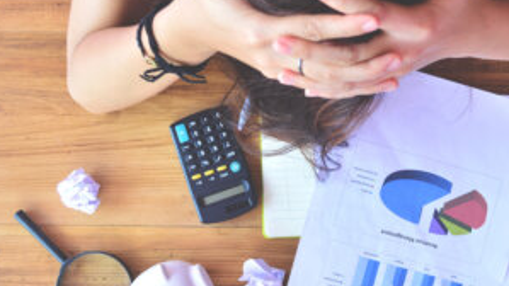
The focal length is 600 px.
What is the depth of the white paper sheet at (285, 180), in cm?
72.6
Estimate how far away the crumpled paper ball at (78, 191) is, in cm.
71.5
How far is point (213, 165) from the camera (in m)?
0.717
